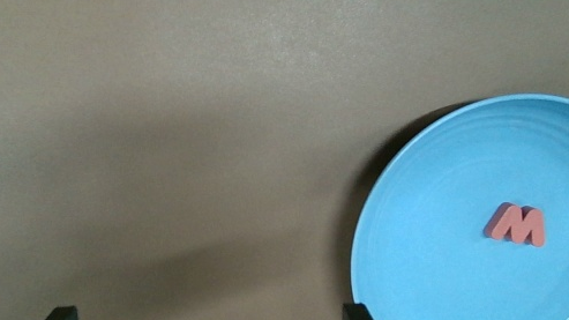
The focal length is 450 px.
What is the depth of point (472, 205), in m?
0.279
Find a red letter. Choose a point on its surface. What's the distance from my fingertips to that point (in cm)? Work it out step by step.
Where the fingertips would meet: at (211, 311), depth ≈ 16.4 cm
Red letter: at (517, 224), depth ≈ 27.5 cm
Forward = object depth - fingertip depth = 27.5 - 16.4 = 11.1 cm
Right of the fingertips ≈ 18.2 cm
Down from the fingertips ≈ -1.2 cm
Distance = √(forward² + right² + down²) = √(11.1² + 18.2² + (-1.2)²) = 21.4 cm
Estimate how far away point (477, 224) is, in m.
0.281
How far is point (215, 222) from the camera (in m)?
0.279
